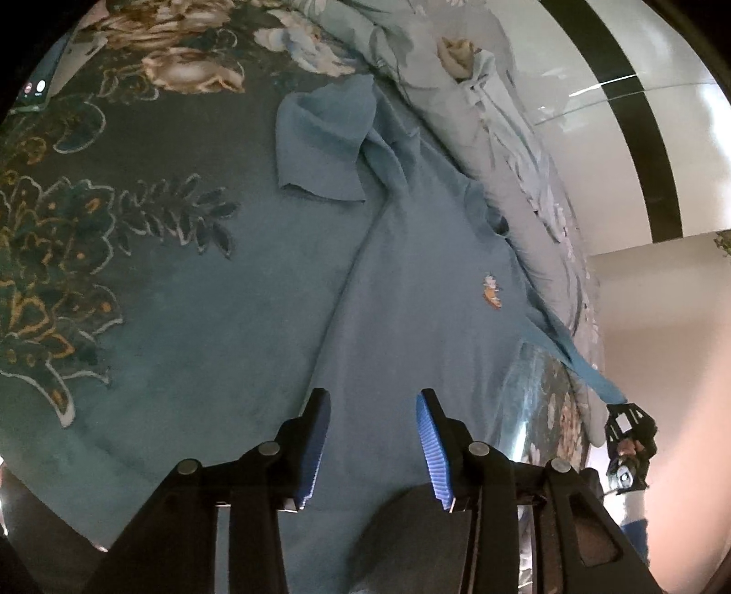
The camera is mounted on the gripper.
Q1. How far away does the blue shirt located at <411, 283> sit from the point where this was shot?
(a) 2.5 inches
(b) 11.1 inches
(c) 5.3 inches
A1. b

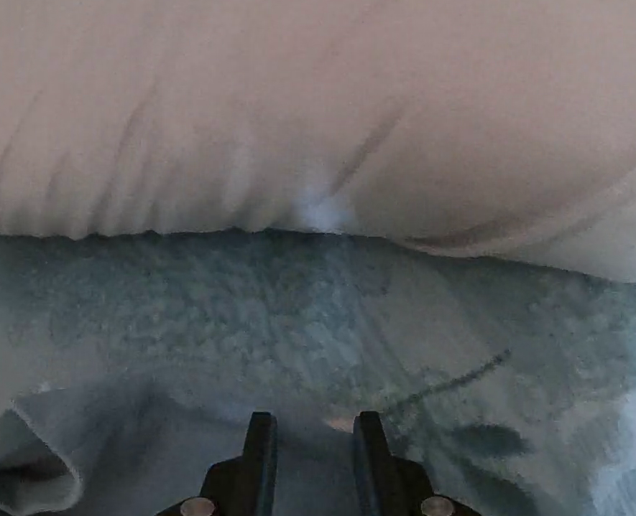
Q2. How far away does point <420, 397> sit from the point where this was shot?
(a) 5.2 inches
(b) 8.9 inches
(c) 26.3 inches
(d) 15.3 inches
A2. a

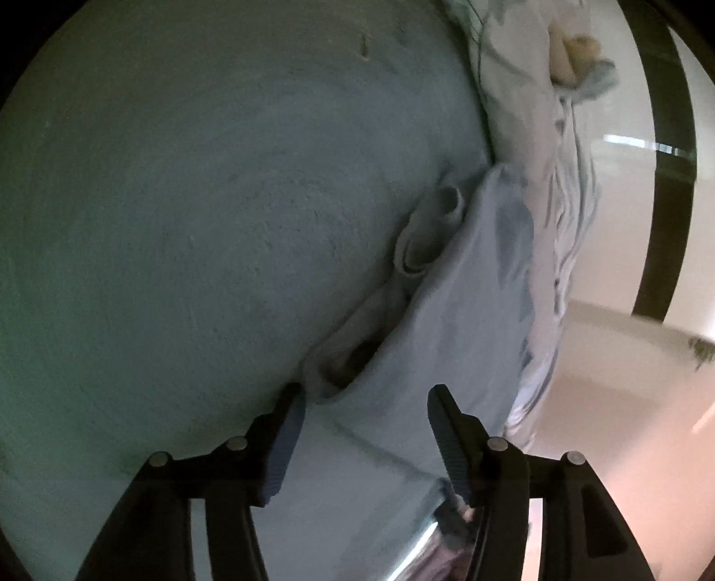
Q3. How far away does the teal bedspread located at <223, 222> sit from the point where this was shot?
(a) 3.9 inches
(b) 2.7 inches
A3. a

